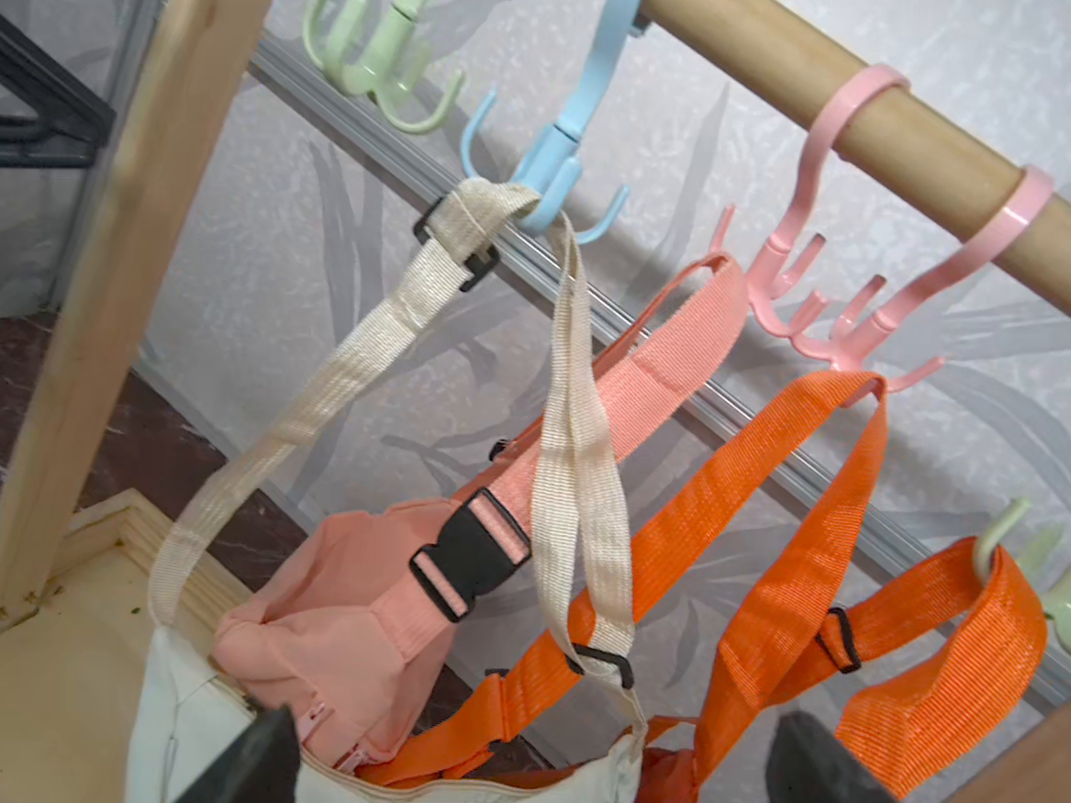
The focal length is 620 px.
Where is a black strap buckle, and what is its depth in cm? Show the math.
Location: (467, 553)
Endpoints: (442, 526), (498, 586)
Size in pixels = sqrt((498 - 442)^2 + (586 - 526)^2) = 82 px
Physical size: about 4.1 cm
Distance from the camera = focal length * physical size / size in pixels = 620 * 4.1 / 82 = 31.0 cm
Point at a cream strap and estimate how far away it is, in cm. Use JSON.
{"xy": [479, 206], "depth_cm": 27.2}
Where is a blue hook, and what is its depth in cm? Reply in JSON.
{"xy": [546, 171], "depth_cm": 28.1}
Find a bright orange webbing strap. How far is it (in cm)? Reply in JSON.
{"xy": [681, 530], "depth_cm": 32.0}
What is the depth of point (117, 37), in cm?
67.5
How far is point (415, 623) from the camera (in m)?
0.35
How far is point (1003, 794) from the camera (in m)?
0.28
